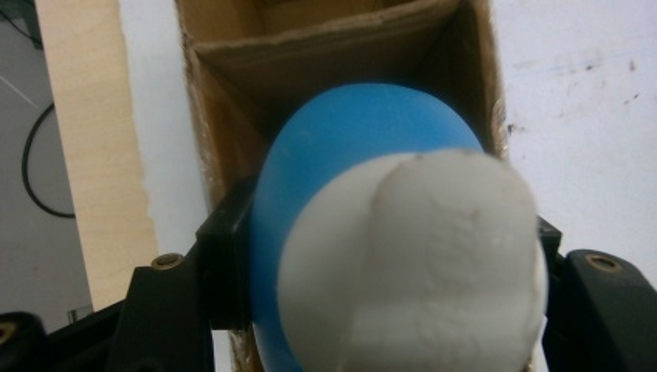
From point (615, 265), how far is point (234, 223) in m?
0.09

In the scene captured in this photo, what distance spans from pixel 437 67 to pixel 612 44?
0.22 metres

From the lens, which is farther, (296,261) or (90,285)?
(90,285)

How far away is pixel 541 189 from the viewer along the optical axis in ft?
0.87

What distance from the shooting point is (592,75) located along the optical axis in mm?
261

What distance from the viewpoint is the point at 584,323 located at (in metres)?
0.06

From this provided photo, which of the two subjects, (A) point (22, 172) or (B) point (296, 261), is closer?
(B) point (296, 261)

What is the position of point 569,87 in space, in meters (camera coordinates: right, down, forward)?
(0.189, -0.078, 0.262)

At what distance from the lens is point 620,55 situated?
0.26m

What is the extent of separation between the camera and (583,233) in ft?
0.86

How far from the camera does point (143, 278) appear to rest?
6.9cm

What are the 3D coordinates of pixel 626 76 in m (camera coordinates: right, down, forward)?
(0.232, -0.085, 0.260)

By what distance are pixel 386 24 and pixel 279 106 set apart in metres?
0.09

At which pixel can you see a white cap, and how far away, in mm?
(411,262), 57 mm

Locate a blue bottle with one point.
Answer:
[364, 146]

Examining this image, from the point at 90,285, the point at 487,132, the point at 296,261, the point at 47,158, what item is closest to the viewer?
the point at 296,261

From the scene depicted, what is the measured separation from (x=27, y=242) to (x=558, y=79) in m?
1.37

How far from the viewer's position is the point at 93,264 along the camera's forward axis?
308 millimetres

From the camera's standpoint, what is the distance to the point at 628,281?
6.8cm
